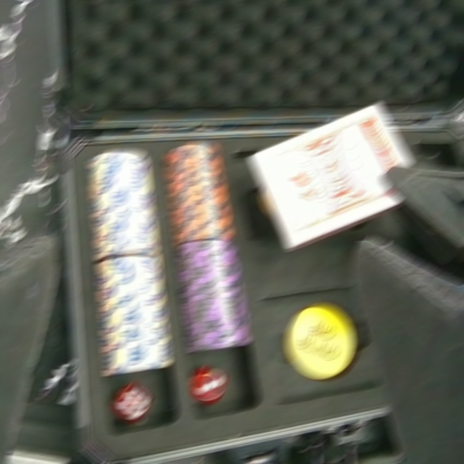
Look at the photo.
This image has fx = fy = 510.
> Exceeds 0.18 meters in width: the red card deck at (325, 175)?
Nope.
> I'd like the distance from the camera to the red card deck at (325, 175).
Approx. 0.322 meters.
